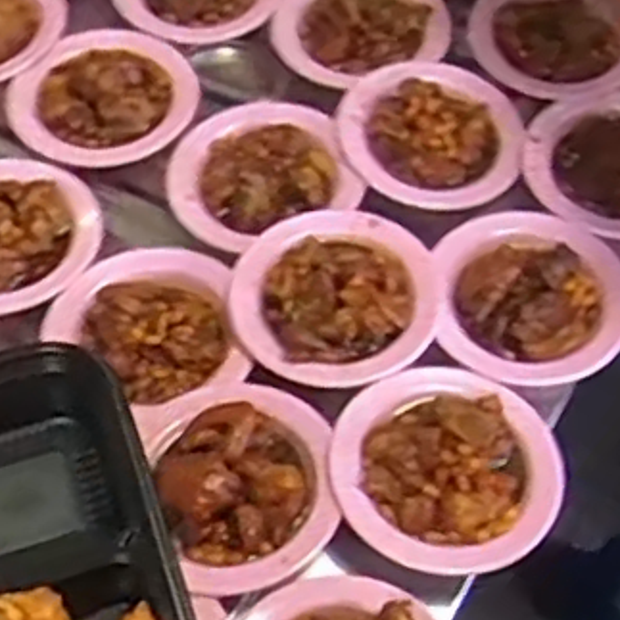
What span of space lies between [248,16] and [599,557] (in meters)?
0.870

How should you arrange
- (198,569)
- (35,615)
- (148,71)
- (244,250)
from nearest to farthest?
1. (35,615)
2. (198,569)
3. (244,250)
4. (148,71)

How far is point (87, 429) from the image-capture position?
465mm

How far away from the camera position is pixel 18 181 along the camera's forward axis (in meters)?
0.812

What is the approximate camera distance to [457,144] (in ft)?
2.751

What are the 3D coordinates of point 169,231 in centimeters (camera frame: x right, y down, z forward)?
(-10.6, -5.9, 82.8)

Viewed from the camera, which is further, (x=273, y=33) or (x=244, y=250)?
(x=273, y=33)

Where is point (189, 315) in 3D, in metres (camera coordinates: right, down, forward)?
(-0.084, 0.004, 0.756)

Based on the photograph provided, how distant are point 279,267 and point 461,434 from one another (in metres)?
0.184

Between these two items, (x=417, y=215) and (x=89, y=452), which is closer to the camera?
(x=89, y=452)

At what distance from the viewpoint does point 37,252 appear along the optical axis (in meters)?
0.795

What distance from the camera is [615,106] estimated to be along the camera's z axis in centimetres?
86.4

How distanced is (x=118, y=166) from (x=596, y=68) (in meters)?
0.388

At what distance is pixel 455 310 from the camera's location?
0.764m

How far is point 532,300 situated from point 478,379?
0.242 ft

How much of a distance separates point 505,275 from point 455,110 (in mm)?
169

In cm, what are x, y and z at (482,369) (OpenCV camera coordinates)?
(11.8, 4.1, 72.8)

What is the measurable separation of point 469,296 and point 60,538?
399 mm

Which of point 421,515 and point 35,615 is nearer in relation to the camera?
point 35,615

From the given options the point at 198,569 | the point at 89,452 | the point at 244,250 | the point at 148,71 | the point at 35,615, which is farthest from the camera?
the point at 148,71

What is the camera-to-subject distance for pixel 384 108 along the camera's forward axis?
0.852m

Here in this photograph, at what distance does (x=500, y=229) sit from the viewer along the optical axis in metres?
0.801

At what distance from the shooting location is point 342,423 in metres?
0.706
